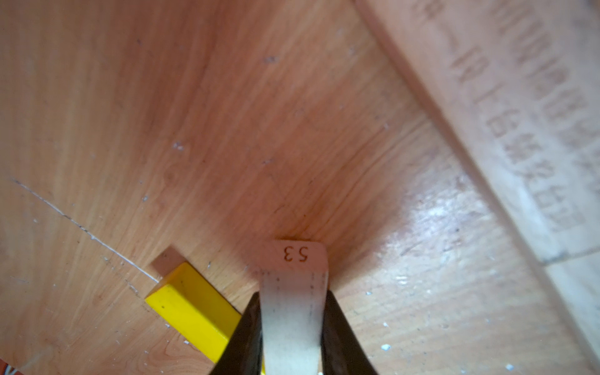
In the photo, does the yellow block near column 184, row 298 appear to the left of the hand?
yes
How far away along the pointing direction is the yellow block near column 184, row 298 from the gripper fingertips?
6mm
